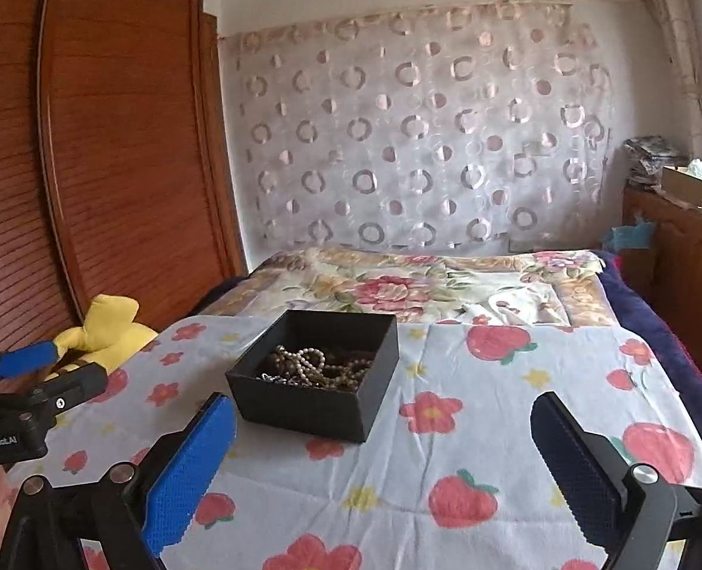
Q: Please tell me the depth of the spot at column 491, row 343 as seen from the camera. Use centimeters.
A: Approximately 39.3 centimeters.
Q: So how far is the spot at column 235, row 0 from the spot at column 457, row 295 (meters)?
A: It's about 2.435 meters.
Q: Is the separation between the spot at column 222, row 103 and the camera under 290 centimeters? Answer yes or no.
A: Yes
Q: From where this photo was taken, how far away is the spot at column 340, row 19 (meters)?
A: Depth: 1.784 meters.
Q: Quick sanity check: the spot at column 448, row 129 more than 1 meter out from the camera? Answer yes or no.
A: Yes
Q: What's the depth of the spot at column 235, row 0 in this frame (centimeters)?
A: Roughly 185.9 centimeters.
